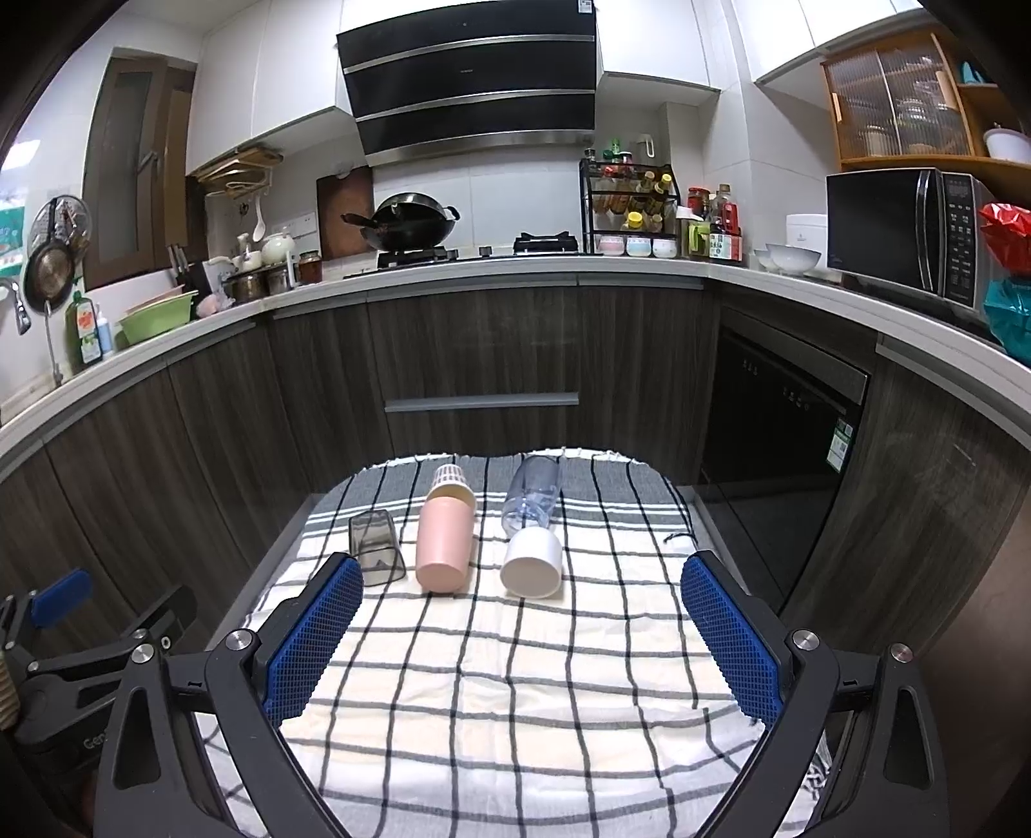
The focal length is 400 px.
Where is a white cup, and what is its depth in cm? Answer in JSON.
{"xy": [531, 568], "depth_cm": 41.7}
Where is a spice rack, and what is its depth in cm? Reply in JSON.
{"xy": [588, 167], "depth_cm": 116.4}
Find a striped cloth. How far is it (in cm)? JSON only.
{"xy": [481, 711], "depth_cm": 30.4}
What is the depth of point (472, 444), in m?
1.225
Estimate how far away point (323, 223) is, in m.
1.362
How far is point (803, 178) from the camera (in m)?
0.816
